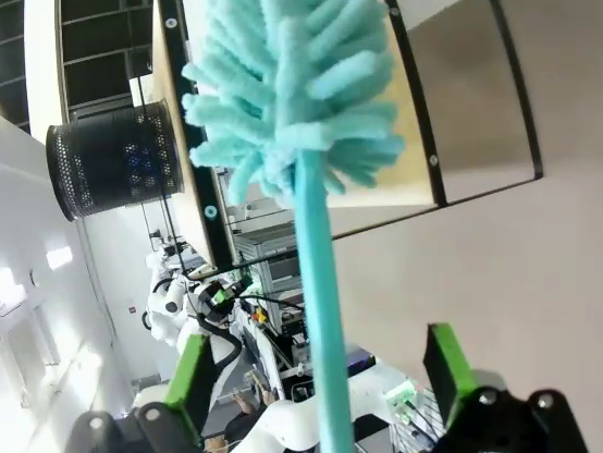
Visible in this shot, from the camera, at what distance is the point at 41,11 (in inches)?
158.96

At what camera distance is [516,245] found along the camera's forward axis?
16.37 inches

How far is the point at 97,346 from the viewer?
4369mm

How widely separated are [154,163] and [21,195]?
3880mm

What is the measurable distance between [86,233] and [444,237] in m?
5.915

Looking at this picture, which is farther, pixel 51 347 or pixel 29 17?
pixel 29 17

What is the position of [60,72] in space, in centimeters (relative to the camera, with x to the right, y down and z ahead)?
(-332.8, -213.8, 440.1)

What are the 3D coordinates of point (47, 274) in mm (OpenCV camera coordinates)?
(-2603, 493, 3402)

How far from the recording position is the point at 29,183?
3424 mm

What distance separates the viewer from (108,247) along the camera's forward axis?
5.485 metres

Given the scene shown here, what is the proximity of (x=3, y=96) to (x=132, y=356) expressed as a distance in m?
4.363

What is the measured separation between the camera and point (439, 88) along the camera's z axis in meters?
0.469

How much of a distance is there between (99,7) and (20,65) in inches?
56.58

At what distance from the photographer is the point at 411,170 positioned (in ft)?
1.048

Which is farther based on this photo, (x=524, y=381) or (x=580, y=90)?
(x=524, y=381)

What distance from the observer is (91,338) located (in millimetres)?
4258
